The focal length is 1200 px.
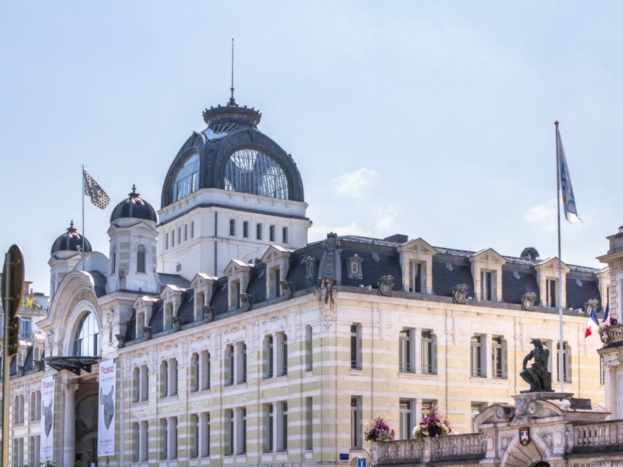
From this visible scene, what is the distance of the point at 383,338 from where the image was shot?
59.1 metres

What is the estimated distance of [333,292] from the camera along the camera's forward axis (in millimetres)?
57684

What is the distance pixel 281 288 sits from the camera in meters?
61.2

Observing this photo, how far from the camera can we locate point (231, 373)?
66389 millimetres

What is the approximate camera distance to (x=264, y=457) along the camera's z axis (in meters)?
61.7

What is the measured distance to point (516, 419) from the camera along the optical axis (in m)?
41.5

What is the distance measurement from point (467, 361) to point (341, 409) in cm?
792

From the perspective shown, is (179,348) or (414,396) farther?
(179,348)

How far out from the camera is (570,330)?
64.5 meters

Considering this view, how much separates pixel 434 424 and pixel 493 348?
16.3 m

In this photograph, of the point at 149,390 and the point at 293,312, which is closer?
the point at 293,312

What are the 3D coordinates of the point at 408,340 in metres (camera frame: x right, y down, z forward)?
(4.85, 5.37, 60.39)

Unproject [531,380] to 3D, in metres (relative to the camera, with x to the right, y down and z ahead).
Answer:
(7.61, 5.08, 41.57)

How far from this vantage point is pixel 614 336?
154 ft

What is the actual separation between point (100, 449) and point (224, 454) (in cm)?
1689

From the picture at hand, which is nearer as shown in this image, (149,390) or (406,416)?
(406,416)

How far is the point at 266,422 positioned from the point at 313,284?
325 inches

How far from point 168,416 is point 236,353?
9.34 m

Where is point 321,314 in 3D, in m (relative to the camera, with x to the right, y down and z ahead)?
(0.50, 3.89, 57.90)

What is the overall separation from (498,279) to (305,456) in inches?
554

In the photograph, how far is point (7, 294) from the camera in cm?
1582
